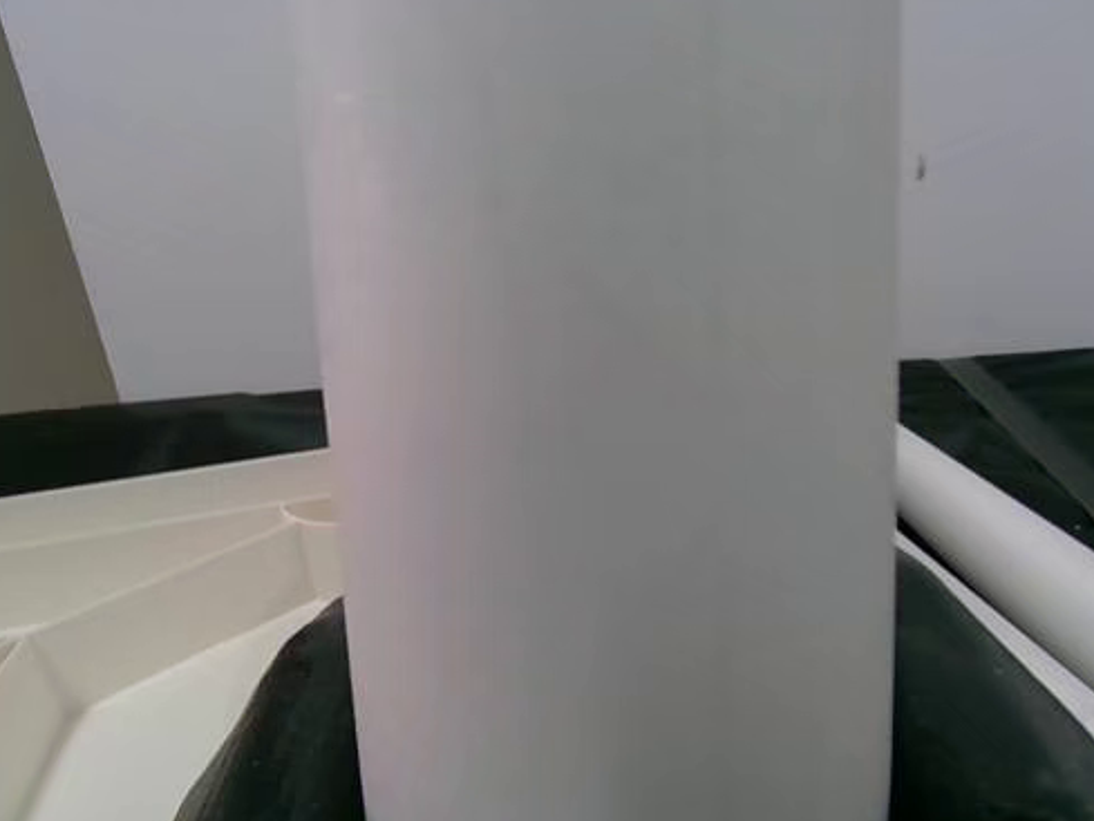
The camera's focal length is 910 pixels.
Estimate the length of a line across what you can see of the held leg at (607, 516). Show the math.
Physical span: about 3.7 cm
Endpoints: (341, 516), (893, 516)
Apparent span = 893 - 341 = 552 px
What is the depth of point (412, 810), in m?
0.059
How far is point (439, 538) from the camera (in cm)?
5.6
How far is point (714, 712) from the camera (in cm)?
5.5
